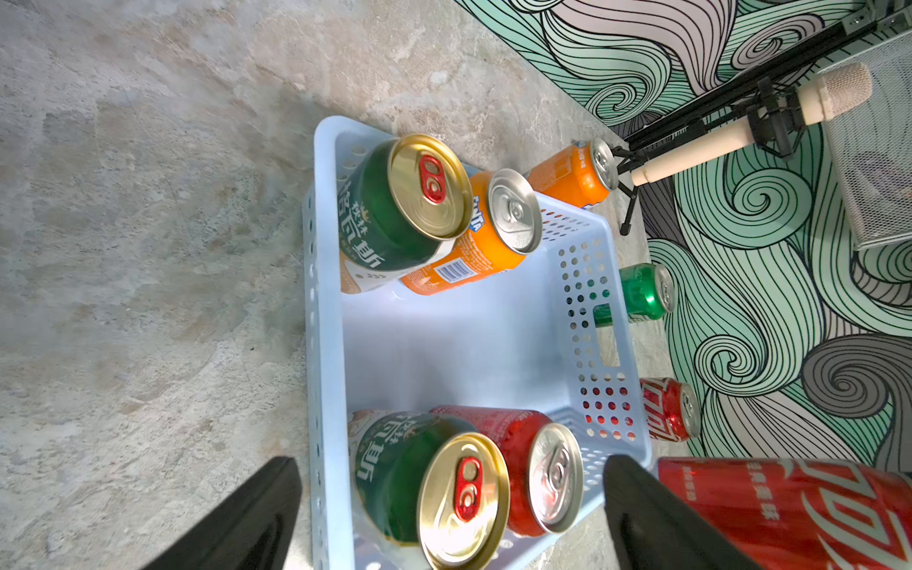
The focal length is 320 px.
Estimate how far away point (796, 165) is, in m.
0.589
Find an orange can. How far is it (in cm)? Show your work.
Location: (577, 176)
Edge pixels: (560, 151), (594, 204)
Span in pixels = √((594 - 560)² + (204 - 151)²) = 63 px
Actual span ≈ 6.3 cm
Distance = focal length × actual span / span in pixels = 320 × 6.3 / 63 = 32.0 cm
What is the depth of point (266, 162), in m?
0.227
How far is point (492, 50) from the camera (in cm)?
44.9
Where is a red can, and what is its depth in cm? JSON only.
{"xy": [539, 448], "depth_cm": 18.4}
